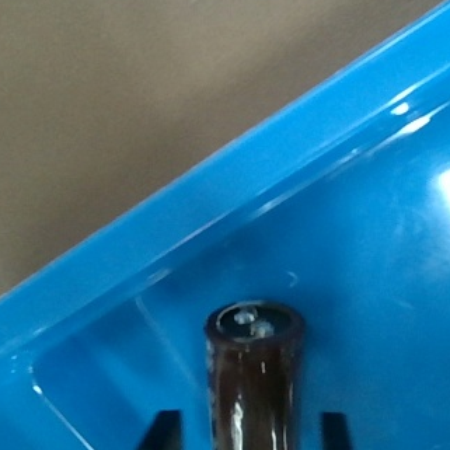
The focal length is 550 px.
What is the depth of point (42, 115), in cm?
16.0
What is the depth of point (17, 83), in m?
0.157
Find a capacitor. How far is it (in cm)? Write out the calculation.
Position in the image: (255, 408)
Opposite edges: (209, 407), (299, 407)
Apparent span = 299 - 209 = 90 px
Real span ≈ 2.5 cm
Distance from the camera = focal length * real span / apparent span = 550 * 2.5 / 90 = 15.3 cm
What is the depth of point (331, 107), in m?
0.122
